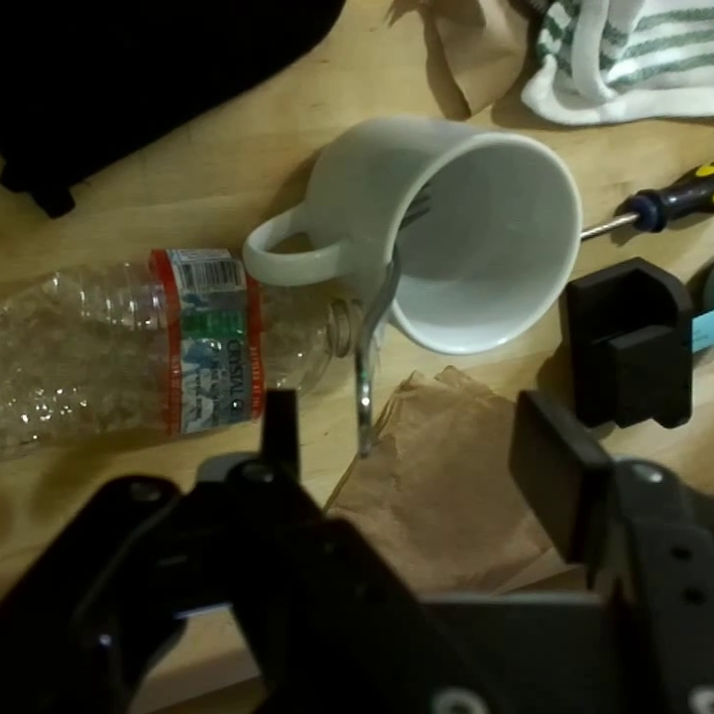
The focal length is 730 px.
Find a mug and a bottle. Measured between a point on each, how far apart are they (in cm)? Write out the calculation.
Mug: pixel (453, 189), depth ≈ 31.9 cm
Bottle: pixel (132, 345), depth ≈ 29.2 cm
Offset in the image plane ≈ 15.2 cm
Depth offset = 31.9 − 29.2 = 2.7 cm
Distance = √(offset in the image plane² + depth offset²) = √(15.2² + 2.7²) = 15.4 cm
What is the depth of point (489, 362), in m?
0.411
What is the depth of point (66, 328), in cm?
27.9
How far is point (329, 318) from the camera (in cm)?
32.4
